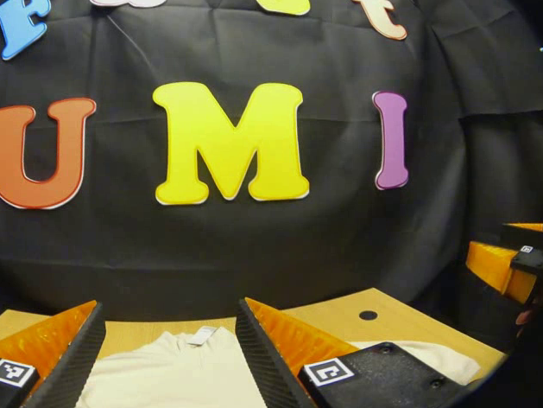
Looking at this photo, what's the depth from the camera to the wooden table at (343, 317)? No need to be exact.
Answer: 65 centimeters
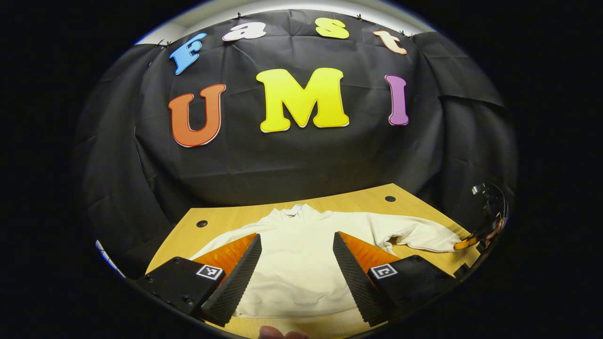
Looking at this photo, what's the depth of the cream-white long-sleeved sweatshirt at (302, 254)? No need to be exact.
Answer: 34 centimeters
